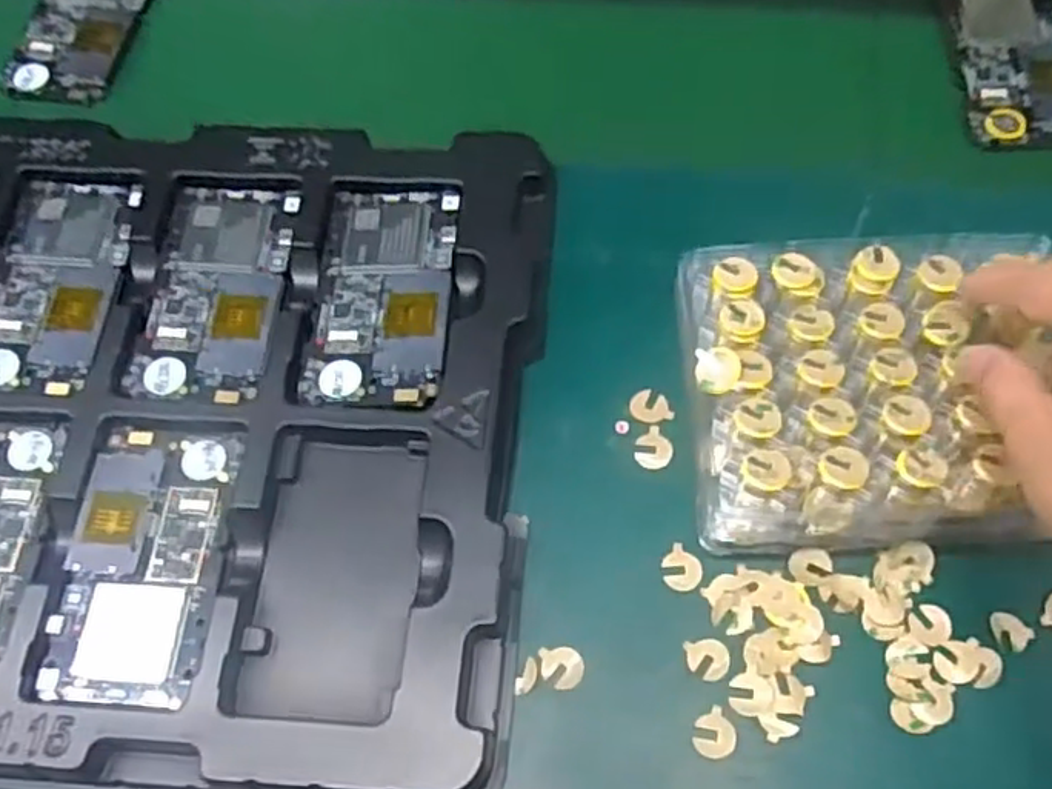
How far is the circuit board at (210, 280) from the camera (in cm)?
44.1
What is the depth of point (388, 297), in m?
0.427
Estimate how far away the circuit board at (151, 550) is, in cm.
39.2
